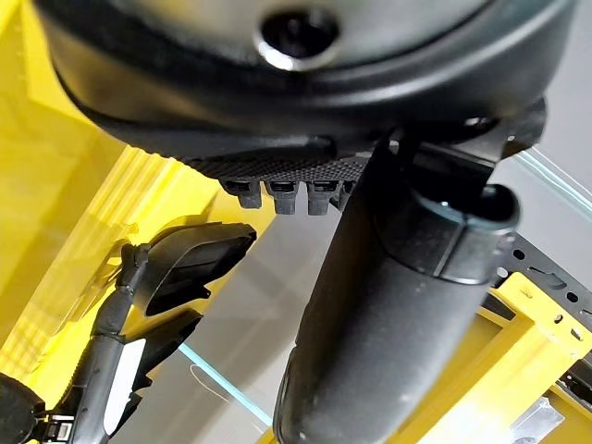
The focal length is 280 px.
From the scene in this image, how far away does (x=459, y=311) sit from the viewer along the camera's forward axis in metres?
0.060

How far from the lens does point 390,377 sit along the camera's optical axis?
0.227 feet

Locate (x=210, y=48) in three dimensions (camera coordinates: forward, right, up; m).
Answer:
(0.043, -0.015, 0.029)

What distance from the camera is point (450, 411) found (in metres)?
0.273

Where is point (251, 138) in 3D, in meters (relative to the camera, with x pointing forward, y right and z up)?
(0.058, -0.012, 0.020)

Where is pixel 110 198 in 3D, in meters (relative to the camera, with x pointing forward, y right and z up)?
(0.288, -0.206, 0.038)

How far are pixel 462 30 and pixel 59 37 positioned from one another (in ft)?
0.203

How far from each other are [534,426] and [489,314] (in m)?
0.115

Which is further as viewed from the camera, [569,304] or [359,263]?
[569,304]

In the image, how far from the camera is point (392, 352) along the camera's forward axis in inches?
2.58

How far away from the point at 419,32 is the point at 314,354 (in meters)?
0.074

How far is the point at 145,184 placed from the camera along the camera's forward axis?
0.925 ft

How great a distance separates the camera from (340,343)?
7.0 cm

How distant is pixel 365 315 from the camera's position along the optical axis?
0.210 ft

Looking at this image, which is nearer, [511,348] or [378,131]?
[378,131]

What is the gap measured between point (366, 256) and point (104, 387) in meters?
0.285

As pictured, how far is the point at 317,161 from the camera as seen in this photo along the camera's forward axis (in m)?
0.070

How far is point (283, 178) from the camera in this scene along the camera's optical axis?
0.314 feet

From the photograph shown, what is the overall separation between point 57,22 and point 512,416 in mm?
386

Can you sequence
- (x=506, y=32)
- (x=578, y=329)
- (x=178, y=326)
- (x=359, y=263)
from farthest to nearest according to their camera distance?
(x=178, y=326) > (x=578, y=329) > (x=359, y=263) > (x=506, y=32)

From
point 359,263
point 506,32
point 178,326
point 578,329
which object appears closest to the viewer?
point 506,32

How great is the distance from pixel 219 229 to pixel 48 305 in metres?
0.202

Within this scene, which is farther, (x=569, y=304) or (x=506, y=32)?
(x=569, y=304)
